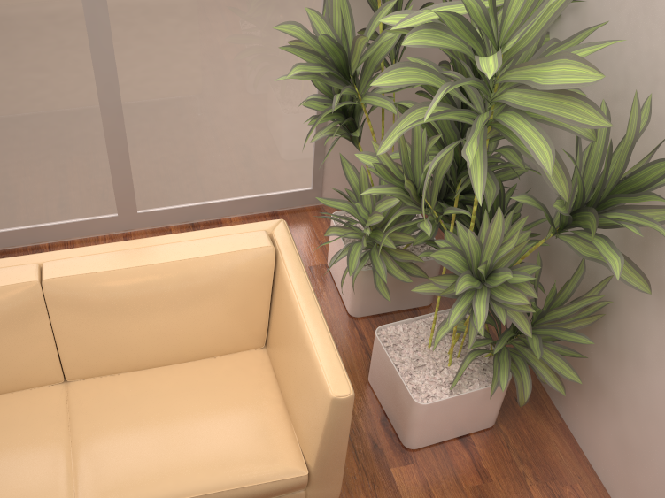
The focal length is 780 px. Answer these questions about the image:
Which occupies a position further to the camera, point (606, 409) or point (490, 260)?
point (606, 409)

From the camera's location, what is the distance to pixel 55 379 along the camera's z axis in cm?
275

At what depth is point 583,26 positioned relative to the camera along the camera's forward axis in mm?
2854

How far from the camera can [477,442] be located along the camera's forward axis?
318cm

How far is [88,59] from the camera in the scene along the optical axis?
3.36 m

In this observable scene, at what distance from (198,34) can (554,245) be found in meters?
1.75

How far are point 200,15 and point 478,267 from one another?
5.91ft

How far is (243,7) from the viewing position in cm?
343

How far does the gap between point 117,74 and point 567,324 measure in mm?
2141

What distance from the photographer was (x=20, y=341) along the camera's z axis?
261 cm

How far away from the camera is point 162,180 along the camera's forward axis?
387cm

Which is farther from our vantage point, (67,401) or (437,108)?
(67,401)

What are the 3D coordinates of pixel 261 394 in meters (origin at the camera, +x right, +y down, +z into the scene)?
(-0.26, 0.52, 2.78)

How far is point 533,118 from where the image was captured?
6.94ft

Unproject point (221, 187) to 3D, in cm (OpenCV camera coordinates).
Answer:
(-57, -31, 401)

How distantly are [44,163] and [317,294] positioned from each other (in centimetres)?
142

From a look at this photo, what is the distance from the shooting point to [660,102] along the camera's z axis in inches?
99.3

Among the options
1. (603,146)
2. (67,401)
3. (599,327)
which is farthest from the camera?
(599,327)

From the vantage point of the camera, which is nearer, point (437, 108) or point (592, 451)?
point (437, 108)

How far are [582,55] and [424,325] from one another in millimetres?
1524

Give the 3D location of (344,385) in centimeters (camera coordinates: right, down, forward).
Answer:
(4, 41, 234)

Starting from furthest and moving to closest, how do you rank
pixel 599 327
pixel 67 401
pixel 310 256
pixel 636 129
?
pixel 310 256
pixel 599 327
pixel 67 401
pixel 636 129

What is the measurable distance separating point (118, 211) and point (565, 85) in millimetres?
2602
